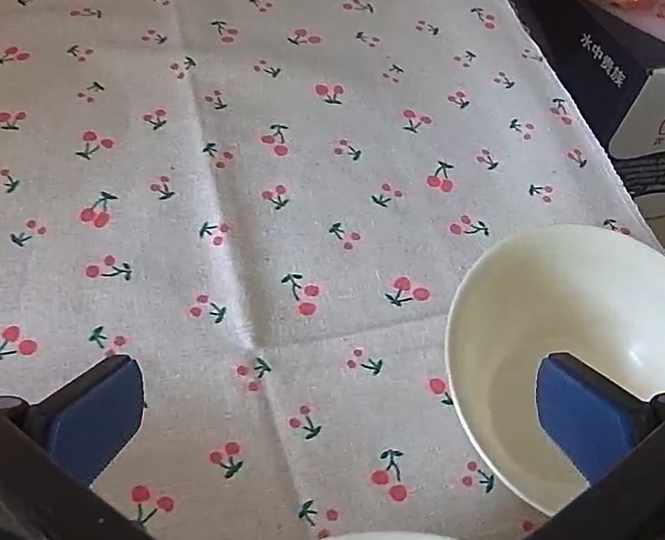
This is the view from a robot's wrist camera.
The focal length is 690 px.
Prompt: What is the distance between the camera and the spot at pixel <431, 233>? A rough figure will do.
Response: 0.30 meters

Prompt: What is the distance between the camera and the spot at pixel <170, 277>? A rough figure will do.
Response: 0.26 meters

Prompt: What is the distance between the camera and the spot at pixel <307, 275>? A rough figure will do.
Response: 0.27 meters

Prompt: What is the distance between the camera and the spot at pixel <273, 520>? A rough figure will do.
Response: 0.22 meters

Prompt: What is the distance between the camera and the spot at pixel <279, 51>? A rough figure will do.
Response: 0.34 meters

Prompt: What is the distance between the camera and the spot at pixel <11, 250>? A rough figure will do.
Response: 0.25 meters

